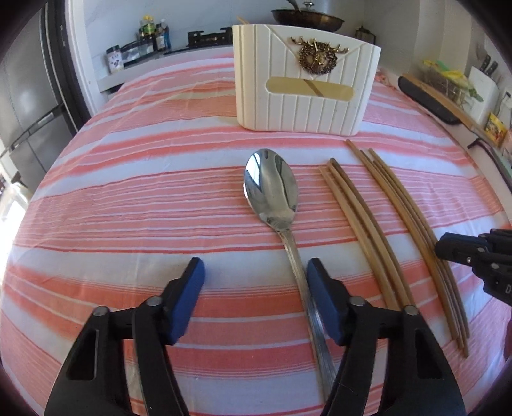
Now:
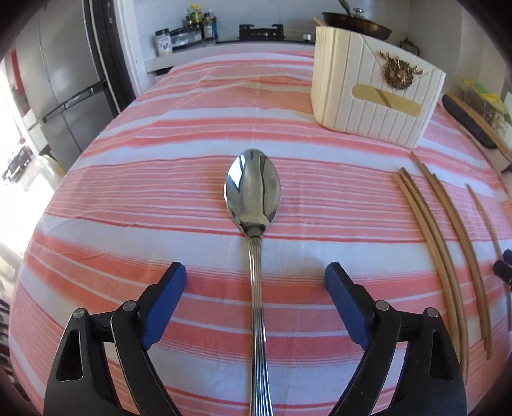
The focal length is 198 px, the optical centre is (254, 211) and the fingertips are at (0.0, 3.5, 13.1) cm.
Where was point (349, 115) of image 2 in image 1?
[269, 112]
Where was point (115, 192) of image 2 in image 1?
[60, 220]
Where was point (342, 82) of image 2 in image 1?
[254, 78]
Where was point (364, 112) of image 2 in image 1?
[284, 105]
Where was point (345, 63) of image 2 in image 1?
[254, 57]
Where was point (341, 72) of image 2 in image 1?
[251, 68]
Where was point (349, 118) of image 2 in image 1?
[269, 115]
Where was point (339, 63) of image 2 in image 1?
[248, 58]
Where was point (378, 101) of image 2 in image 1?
[300, 91]
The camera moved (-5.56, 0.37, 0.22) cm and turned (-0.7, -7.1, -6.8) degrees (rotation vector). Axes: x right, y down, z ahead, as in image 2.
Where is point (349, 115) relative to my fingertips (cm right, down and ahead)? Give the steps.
Match in image 1: (269, 112)
Lens distortion: too large to triangulate
Depth by eye ≈ 18.7 cm
Right of the camera ≈ 10.8 cm
Down from the camera ≈ -10.9 cm
Offset = (right, down, depth) - fingertips = (10.8, -10.9, 18.7) - (0.0, 3.5, 13.1) = (10.8, -14.4, 5.6) cm
Between the fingers? no
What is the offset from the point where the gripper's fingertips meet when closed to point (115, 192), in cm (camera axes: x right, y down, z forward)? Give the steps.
Match in image 1: (60, 220)
Lens distortion: too large to triangulate
Depth by eye ≈ 16.2 cm
Right of the camera ≈ -13.9 cm
Down from the camera ≈ -2.0 cm
Offset = (right, down, depth) - fingertips = (-13.9, -2.0, 16.2) - (0.0, 3.5, 13.1) = (-13.9, -5.5, 3.1) cm
Between the fingers? no
